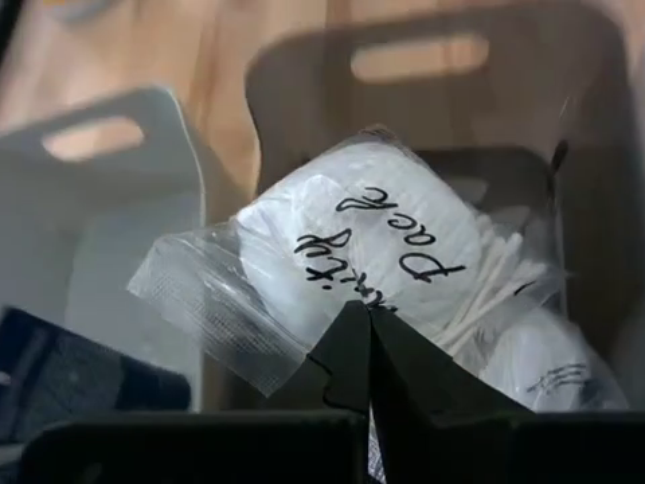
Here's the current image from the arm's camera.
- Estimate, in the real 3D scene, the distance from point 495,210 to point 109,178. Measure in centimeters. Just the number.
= 21.4
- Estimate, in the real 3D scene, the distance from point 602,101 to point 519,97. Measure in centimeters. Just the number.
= 4.5
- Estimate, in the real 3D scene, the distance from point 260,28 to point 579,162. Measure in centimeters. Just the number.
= 23.6
